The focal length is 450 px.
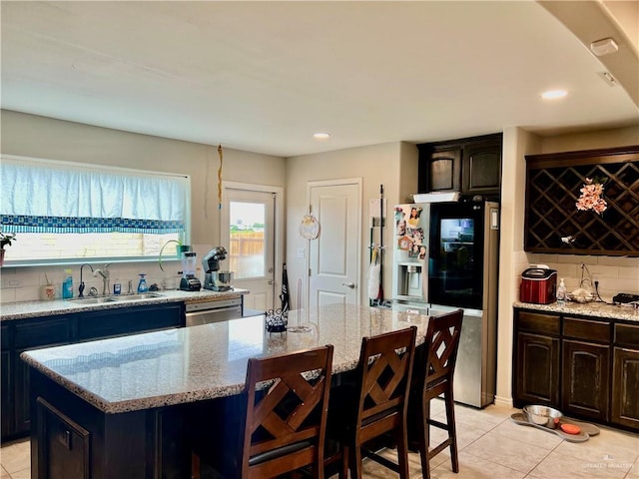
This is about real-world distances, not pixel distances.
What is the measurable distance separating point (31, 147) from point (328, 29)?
9.36 feet

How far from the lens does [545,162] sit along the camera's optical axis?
13.1 ft

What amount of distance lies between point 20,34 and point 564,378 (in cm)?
430

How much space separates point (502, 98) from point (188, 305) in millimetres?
3040

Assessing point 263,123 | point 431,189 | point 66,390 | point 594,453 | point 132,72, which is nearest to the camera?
point 66,390

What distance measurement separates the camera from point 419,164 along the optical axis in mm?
4824

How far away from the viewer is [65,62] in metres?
2.48

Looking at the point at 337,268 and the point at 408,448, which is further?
the point at 337,268

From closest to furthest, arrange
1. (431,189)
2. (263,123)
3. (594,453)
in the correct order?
1. (594,453)
2. (263,123)
3. (431,189)

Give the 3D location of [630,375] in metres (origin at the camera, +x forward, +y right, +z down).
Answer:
(3.37, 2.32, 1.02)

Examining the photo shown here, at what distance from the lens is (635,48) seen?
1.87m

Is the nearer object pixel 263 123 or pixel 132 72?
pixel 132 72

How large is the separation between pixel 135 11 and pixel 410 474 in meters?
2.88

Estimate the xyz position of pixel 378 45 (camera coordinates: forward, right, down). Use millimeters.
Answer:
(2215, 292, -955)

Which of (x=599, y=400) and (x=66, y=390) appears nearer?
(x=66, y=390)

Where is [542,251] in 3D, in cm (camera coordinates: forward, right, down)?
(404, 200, 11)

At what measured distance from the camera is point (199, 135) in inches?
173

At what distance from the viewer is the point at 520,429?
11.5 ft

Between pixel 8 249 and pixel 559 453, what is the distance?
14.5 feet

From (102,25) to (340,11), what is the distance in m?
1.09

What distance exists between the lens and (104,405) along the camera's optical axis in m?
1.55

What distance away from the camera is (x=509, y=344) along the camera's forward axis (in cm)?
396

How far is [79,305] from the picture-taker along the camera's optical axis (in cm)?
343
